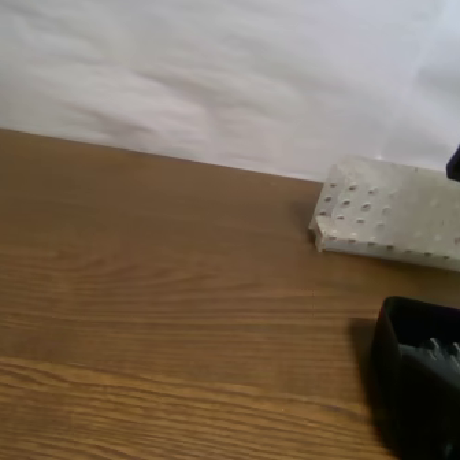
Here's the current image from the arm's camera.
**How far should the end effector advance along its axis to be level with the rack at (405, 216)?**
about 0.359 meters

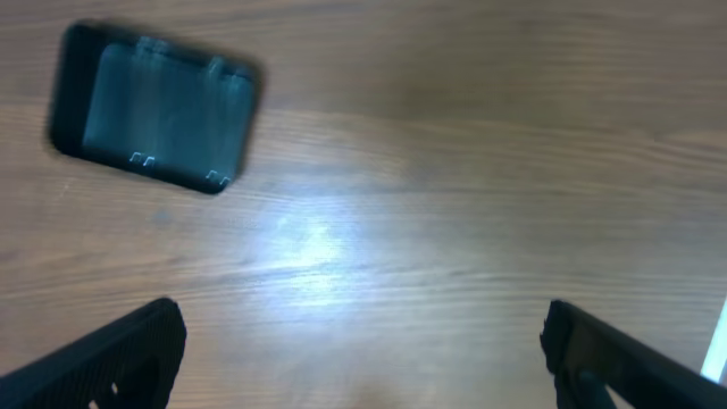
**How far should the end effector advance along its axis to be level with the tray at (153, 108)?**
about 0.318 meters

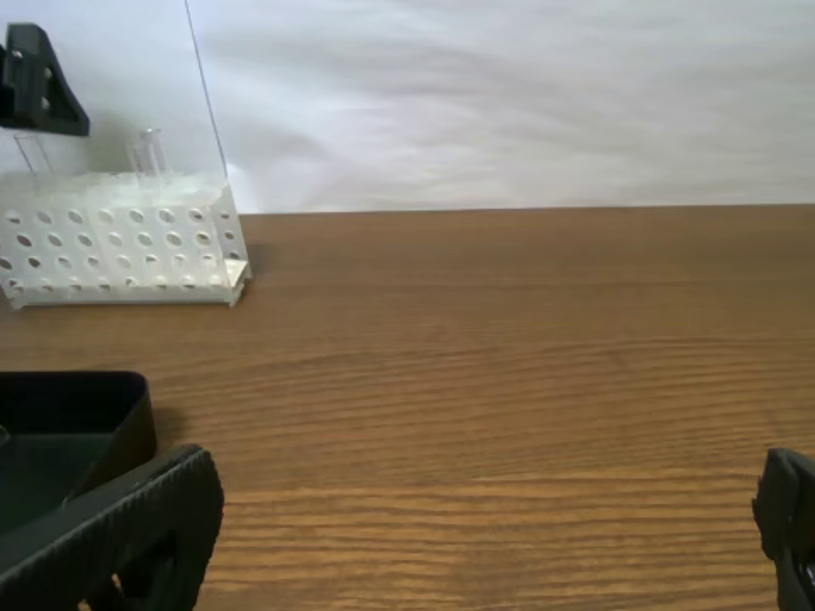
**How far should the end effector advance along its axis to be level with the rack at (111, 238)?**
about 0.322 meters

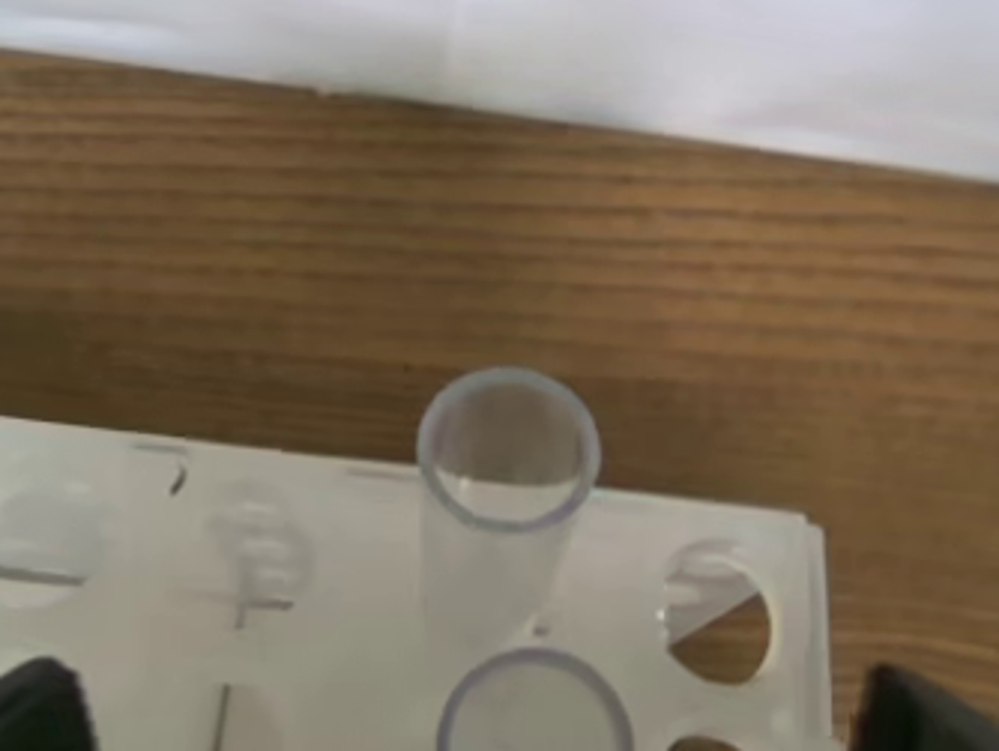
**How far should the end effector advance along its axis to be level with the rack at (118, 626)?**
about 0.021 meters

